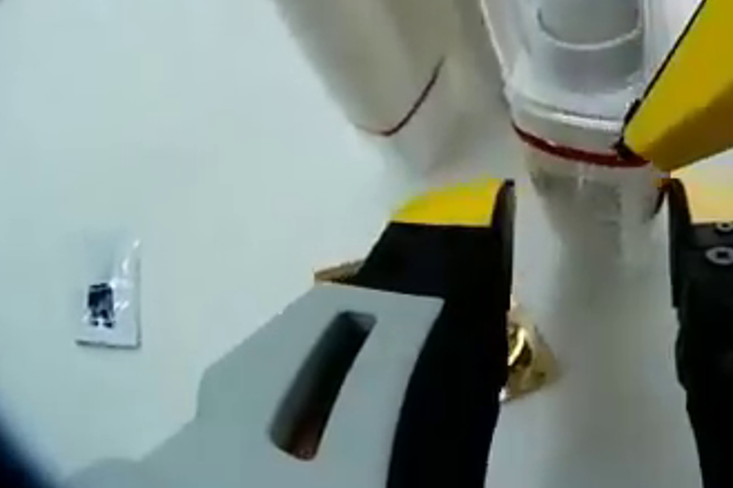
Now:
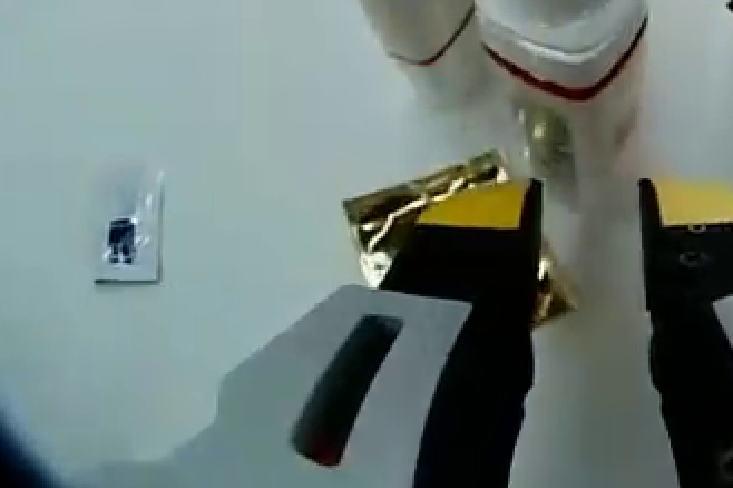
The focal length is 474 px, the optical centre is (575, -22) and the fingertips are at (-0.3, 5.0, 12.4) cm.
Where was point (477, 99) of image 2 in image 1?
[443, 171]
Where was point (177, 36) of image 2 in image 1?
[149, 98]
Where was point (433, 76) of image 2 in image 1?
[398, 148]
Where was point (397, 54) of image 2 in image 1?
[361, 125]
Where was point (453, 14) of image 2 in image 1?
[414, 83]
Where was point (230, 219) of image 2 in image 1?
[204, 285]
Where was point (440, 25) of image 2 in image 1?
[401, 95]
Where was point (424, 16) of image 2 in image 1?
[384, 86]
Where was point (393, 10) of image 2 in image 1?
[352, 79]
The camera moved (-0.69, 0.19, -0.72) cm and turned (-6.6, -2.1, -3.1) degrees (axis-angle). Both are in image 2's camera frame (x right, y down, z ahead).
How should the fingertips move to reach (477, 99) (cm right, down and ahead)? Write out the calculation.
In image 1: (443, 171)
Lens distortion: too large to triangulate
Estimated depth ≈ 17.8 cm
Right of the camera ≈ -3.8 cm
Down from the camera ≈ 4.7 cm
From the fingertips = (right, down, depth) − fingertips = (-3.8, 4.7, 17.8) − (-0.3, 5.0, 12.4) = (-3.5, -0.3, 5.4) cm
Between the fingers? no
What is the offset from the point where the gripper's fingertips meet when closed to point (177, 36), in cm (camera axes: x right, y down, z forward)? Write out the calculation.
In image 1: (149, 98)
Lens distortion: too large to triangulate
Estimated depth ≈ 20.8 cm
Right of the camera ≈ -24.0 cm
Down from the camera ≈ 3.5 cm
From the fingertips = (right, down, depth) − fingertips = (-24.0, 3.5, 20.8) − (-0.3, 5.0, 12.4) = (-23.7, -1.5, 8.4) cm
Between the fingers? no
